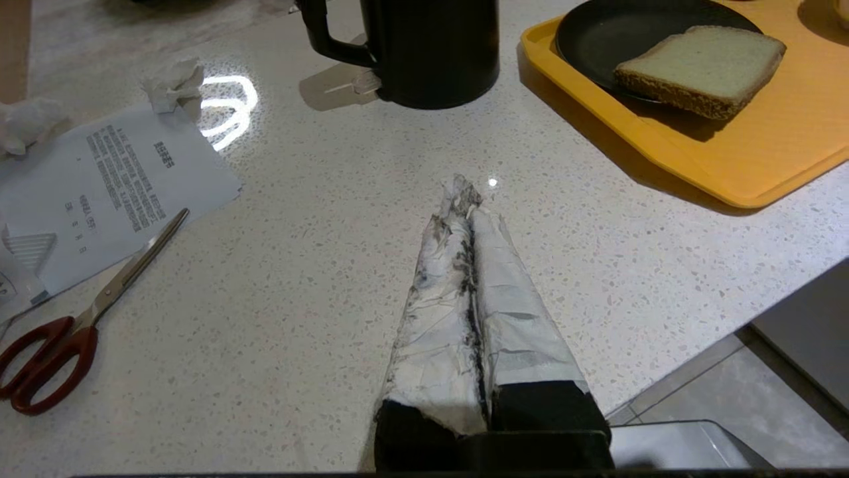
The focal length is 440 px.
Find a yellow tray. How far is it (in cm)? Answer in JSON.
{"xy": [747, 158], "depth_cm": 37.1}
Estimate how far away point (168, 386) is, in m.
0.31
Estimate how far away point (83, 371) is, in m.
0.32
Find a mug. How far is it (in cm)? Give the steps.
Position in the image: (428, 52)
Endpoints: (322, 54), (498, 54)
Apparent size = 498 − 322 = 176 px
Real size ≈ 17.5 cm
Distance = focal length × real size ÷ apparent size = 440 × 17.5 ÷ 176 = 43.8 cm
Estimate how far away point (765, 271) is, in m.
0.30
